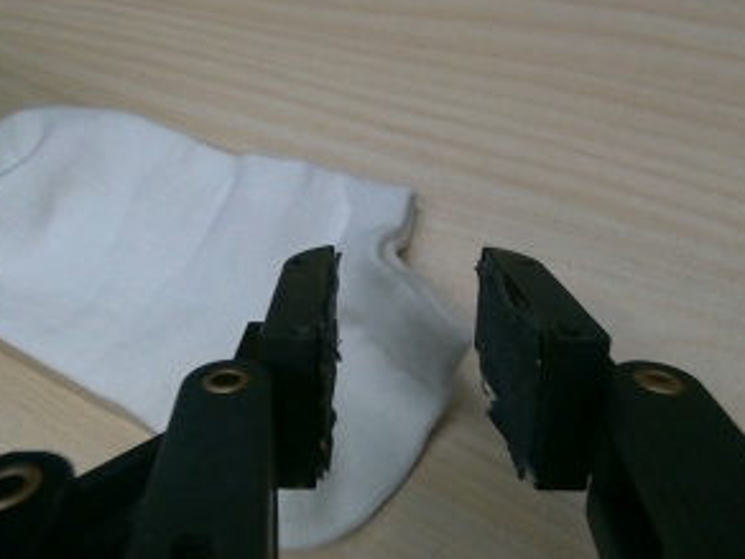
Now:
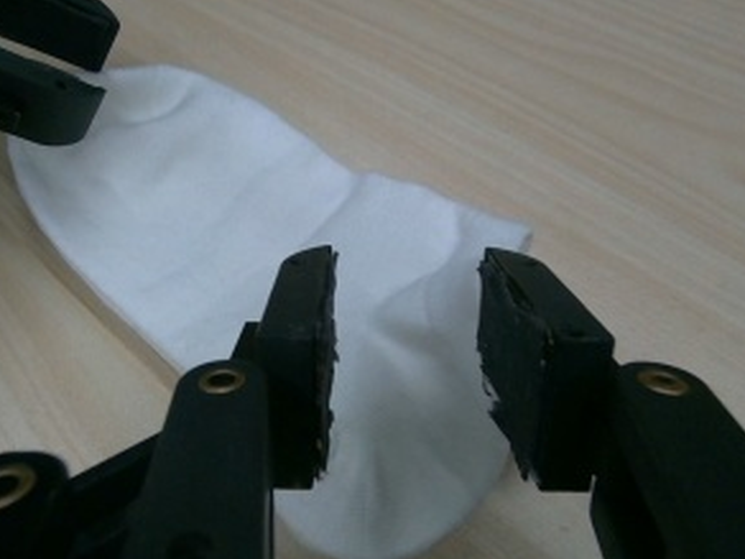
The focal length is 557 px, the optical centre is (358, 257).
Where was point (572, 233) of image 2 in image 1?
hidden
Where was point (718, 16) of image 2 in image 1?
[447, 85]
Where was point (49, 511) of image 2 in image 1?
on the gripper
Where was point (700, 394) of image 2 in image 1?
on the gripper
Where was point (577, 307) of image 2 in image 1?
on the gripper
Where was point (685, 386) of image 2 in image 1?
on the gripper
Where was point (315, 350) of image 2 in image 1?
on the gripper
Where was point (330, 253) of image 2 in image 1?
on the gripper
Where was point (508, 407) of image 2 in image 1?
on the gripper
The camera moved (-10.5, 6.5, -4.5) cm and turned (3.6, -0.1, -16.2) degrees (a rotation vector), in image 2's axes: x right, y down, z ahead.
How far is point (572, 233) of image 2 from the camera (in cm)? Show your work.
In image 1: hidden, so can't triangulate
Estimated depth ~ 16.9 cm
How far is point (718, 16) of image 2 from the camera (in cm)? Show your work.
In image 1: (447, 85)
Lens distortion: small
With the camera's turn undone = (447, 85) rotated by (-3.6, 0.1, 16.2) degrees = (486, 153)
Parallax in x = 486 - 718 = -232 px
Pixels from centre = 486 - 358 = 128 px
Depth = (focal length * move right - pixels from centre * move ahead) / parallax = (557 * (-10.5) - 128 * (-4.5)) / (-232) = (-5848.5 - (-576)) / (-232) = -5272.5 / (-232) = 22.7 cm
